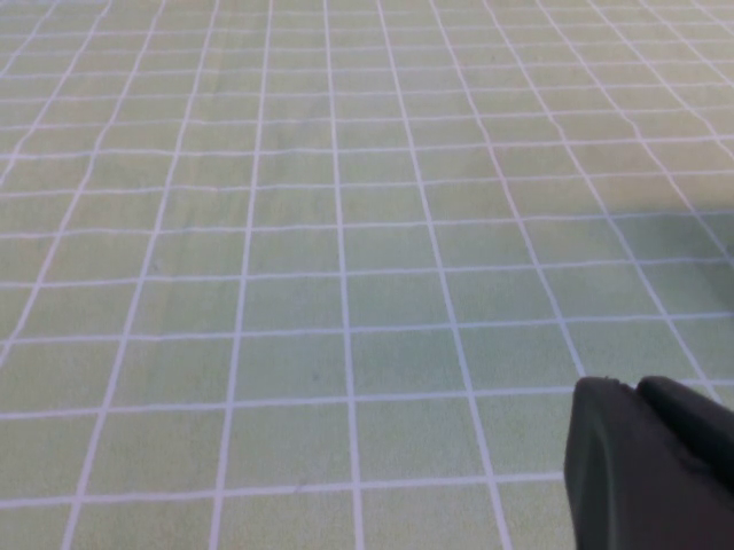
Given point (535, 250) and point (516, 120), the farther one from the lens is point (516, 120).
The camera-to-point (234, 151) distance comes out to 0.427 m.
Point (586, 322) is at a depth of 0.309 m.
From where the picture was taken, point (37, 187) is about 0.395 m away.
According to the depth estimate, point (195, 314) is 0.315 m from the camera.
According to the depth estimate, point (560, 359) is 0.293 m from the camera.
